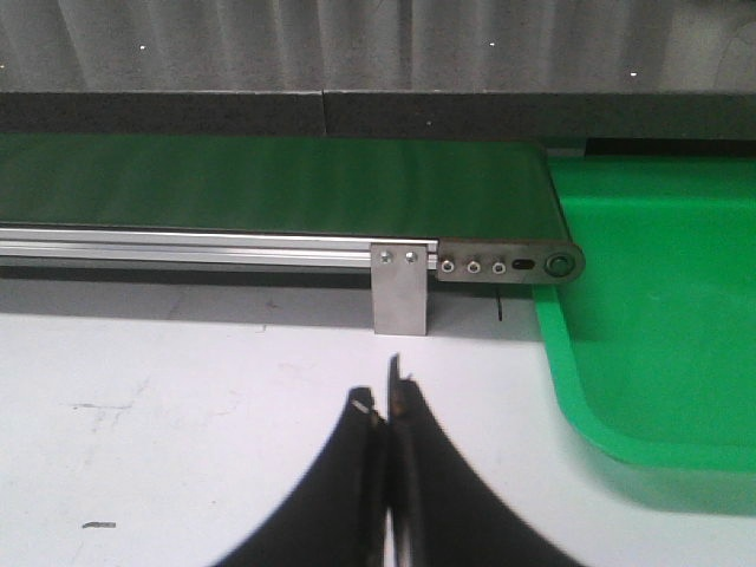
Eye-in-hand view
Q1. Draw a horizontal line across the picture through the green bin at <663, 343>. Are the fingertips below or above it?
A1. below

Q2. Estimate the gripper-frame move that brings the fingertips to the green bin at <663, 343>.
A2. 170 millimetres right; 95 millimetres down; 219 millimetres forward

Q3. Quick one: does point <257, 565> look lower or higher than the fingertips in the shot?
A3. lower

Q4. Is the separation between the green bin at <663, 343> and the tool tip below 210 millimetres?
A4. nope

